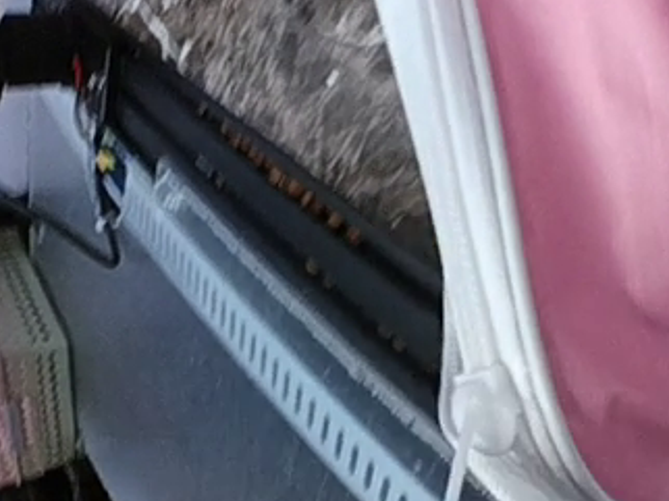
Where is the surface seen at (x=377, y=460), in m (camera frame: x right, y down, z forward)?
(0.016, 0.089, 0.293)

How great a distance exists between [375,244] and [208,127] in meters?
0.145

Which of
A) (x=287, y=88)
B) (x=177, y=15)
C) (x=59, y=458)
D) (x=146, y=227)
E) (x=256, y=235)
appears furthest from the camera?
(x=59, y=458)

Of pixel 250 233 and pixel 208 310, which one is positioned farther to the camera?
pixel 208 310

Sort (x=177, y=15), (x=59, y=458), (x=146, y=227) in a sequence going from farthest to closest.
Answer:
1. (x=59, y=458)
2. (x=146, y=227)
3. (x=177, y=15)

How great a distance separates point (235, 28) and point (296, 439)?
0.203 metres

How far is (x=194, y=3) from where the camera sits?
369 mm

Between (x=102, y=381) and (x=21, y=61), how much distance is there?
0.296 meters

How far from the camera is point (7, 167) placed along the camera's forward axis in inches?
30.72

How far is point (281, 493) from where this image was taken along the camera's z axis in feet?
1.219

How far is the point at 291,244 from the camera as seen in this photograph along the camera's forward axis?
32.0 centimetres

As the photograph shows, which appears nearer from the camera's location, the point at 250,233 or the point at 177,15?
the point at 250,233

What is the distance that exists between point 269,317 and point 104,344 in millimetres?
314

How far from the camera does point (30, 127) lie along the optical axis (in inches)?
29.36

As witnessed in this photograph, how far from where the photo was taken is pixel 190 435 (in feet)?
1.535

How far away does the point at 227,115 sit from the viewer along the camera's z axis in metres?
0.354

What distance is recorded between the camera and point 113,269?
0.544 meters

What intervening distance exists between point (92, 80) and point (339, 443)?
0.327 metres

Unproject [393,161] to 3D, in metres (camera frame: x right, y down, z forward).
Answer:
(0.021, -0.032, 0.255)

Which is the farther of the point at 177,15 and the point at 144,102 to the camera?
the point at 144,102

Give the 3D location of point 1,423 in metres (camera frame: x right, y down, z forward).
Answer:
(-0.361, 0.187, 0.700)

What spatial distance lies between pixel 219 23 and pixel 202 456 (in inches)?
10.79

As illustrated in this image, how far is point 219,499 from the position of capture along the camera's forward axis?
45.0cm
